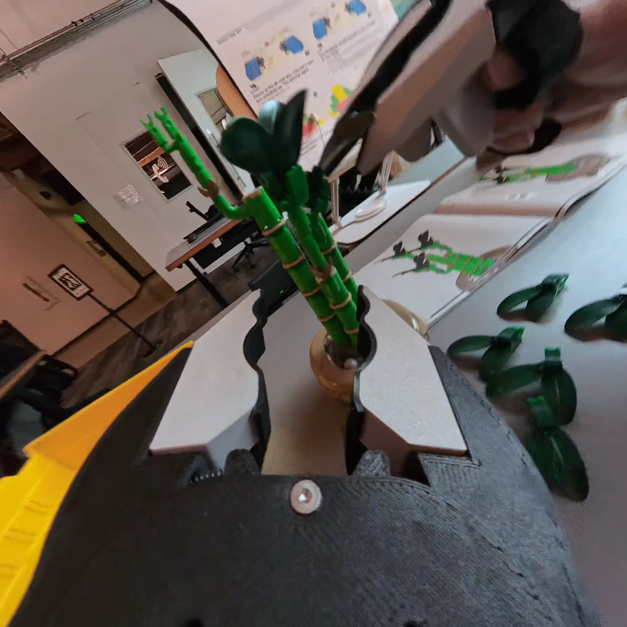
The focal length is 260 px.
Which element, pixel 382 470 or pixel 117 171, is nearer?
pixel 382 470

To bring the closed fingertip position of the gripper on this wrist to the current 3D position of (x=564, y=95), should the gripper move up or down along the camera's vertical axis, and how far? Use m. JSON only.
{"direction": "up", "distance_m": 0.111}

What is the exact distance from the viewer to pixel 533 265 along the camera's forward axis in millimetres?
256

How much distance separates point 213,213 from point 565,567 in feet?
11.462

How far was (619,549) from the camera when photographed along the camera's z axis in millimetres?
115

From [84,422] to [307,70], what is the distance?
1.876 ft

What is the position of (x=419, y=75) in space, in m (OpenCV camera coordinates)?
(0.043, -0.096, 0.105)

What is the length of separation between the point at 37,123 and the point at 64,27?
1.053 metres

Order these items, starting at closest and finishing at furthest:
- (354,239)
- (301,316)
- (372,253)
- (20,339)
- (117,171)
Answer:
1. (301,316)
2. (372,253)
3. (354,239)
4. (20,339)
5. (117,171)

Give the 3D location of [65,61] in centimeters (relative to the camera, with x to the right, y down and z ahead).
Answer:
(-285.5, -290.4, 302.8)

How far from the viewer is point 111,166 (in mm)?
3502

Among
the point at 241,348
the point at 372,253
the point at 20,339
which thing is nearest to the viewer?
the point at 241,348

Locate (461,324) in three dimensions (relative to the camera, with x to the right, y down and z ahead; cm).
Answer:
(13.8, 1.0, 24.6)

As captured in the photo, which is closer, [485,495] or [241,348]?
[485,495]

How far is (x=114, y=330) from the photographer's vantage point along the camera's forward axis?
15.523 ft

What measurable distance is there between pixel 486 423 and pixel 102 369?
426.3cm

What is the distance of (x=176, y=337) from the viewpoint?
2837 mm

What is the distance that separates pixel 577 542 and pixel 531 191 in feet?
1.236

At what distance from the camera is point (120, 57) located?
125.91 inches

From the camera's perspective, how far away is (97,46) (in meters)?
3.093

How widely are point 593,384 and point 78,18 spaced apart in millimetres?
5207

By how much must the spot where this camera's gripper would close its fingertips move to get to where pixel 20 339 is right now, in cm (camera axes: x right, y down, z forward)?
(-230.5, 21.6, 191.9)

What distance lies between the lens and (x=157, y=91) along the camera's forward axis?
3.441m

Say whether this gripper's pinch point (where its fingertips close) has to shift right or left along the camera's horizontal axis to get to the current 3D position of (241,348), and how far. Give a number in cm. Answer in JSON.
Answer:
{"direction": "left", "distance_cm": 2.5}

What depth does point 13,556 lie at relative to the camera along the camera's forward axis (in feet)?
0.726

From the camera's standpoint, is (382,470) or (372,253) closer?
(382,470)

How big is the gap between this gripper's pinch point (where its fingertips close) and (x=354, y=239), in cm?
39.6
